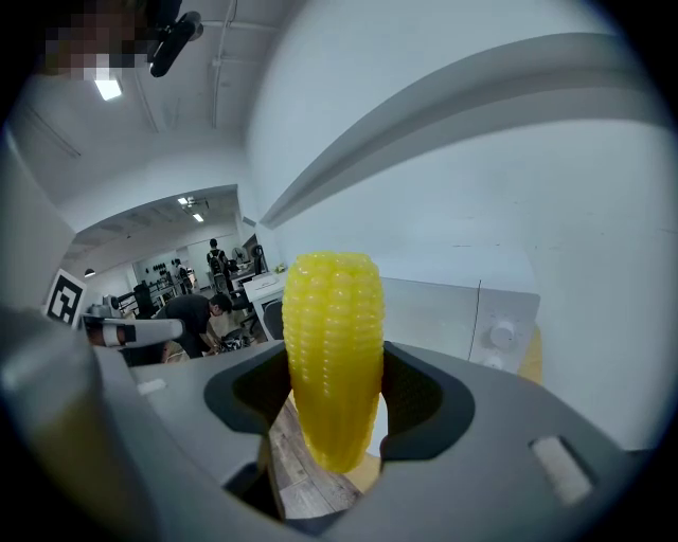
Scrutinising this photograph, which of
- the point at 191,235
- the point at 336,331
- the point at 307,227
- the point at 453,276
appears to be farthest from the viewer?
the point at 191,235

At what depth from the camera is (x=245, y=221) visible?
2242 millimetres

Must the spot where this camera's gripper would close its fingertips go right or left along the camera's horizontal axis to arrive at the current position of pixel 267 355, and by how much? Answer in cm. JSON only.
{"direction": "left", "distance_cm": 3.3}

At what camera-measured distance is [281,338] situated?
0.90 m

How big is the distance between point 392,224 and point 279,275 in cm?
145.3

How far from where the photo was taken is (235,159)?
1.89 m

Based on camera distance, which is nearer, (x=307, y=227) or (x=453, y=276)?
(x=453, y=276)

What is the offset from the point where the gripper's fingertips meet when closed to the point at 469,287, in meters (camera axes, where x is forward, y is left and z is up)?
(0.102, -0.214, 0.018)

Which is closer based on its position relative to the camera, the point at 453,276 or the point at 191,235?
the point at 453,276

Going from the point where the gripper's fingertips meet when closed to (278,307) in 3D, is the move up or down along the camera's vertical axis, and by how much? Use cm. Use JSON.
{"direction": "down", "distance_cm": 18.0}

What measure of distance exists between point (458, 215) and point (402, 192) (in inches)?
9.22

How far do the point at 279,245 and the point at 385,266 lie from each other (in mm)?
1944

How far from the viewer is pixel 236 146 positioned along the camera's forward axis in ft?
6.13

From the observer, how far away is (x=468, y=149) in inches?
13.35

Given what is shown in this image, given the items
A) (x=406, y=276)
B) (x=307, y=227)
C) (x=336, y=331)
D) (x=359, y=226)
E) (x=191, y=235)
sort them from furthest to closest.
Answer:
(x=191, y=235)
(x=307, y=227)
(x=359, y=226)
(x=406, y=276)
(x=336, y=331)

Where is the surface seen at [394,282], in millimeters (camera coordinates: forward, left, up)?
(335, -122, -37)

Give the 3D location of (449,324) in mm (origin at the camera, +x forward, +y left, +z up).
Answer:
(254, -209, -112)

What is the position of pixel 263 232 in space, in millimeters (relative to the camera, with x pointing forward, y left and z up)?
(2175, 1096, 477)

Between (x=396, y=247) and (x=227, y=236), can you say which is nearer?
(x=396, y=247)

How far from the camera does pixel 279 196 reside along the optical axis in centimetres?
120.2

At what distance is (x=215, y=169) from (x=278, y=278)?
187.6 cm

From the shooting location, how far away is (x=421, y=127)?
420 mm

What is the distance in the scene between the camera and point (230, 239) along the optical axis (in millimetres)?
4438

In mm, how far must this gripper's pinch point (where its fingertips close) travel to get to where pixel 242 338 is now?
2235

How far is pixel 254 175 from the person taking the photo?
1.71 metres

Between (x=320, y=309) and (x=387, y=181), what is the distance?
2.274 ft

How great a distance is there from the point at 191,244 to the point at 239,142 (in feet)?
12.52
